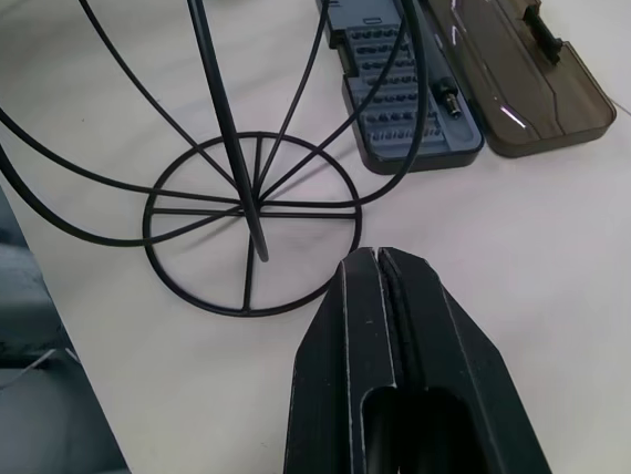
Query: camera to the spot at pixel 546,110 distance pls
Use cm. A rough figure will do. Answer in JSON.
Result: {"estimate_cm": 30}
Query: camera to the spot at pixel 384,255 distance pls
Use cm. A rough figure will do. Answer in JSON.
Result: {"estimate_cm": 9}
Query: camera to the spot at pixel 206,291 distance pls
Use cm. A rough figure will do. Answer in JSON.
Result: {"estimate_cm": 23}
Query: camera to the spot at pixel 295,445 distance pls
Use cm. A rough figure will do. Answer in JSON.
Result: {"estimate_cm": 6}
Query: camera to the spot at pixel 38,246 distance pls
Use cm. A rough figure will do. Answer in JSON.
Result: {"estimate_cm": 24}
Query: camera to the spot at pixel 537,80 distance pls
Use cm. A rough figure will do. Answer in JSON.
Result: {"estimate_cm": 31}
